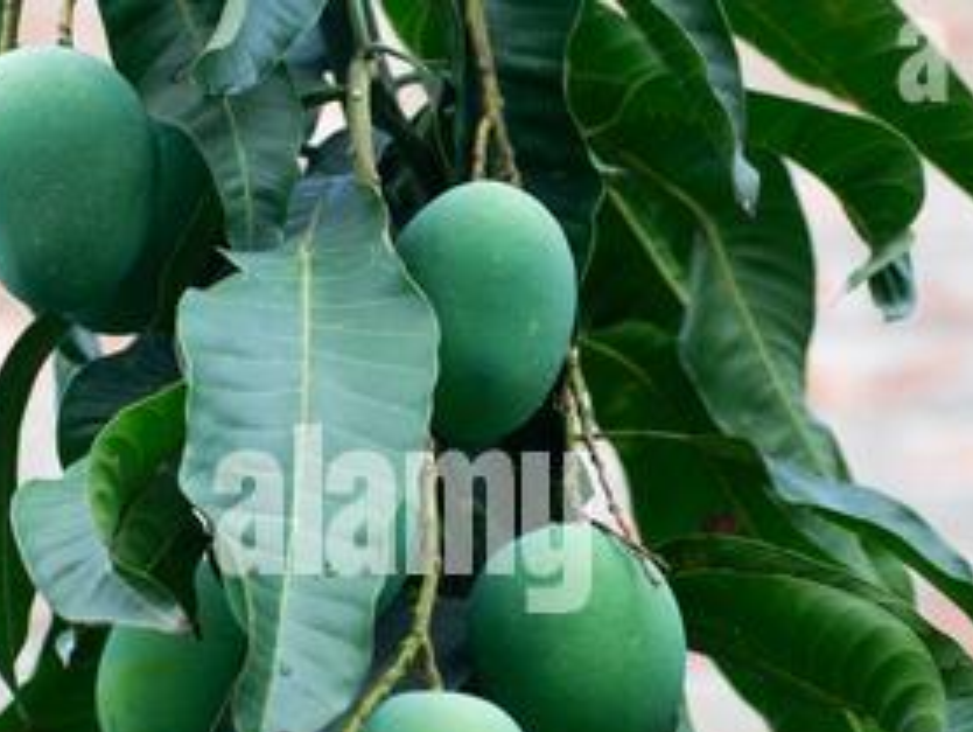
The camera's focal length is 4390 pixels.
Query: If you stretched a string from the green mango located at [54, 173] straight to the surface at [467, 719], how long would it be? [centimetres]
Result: 27.2 cm.
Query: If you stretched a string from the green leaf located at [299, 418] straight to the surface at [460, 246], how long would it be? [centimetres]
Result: 13.0 cm.
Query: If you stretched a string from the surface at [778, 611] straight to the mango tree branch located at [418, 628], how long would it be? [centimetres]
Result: 29.3 cm.
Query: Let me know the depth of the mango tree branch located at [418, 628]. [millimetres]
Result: 1632 mm.
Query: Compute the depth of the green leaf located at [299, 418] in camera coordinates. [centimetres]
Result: 161.7 cm.
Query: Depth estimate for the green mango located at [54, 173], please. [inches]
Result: 66.7 in.
